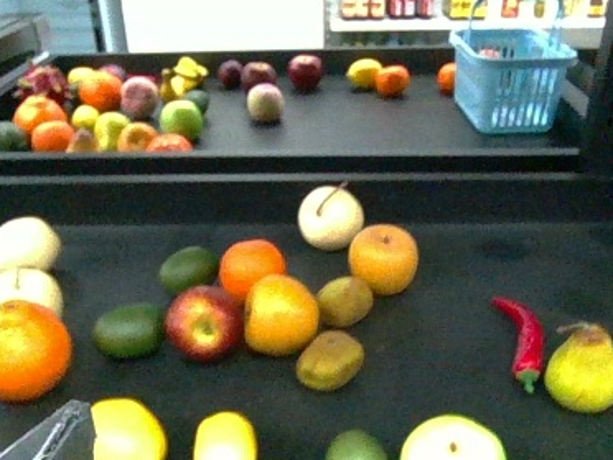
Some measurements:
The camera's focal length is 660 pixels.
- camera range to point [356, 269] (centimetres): 82.2
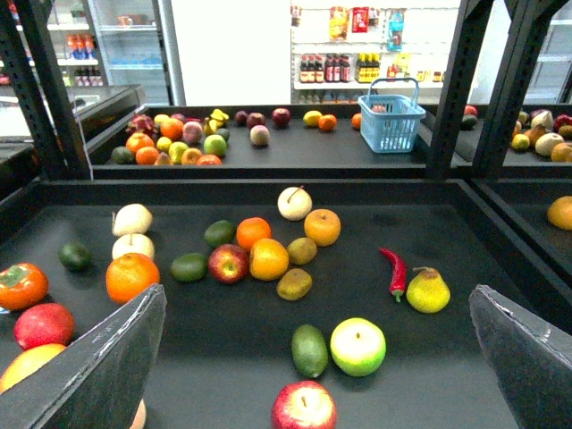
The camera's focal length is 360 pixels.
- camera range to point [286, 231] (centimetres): 89.9
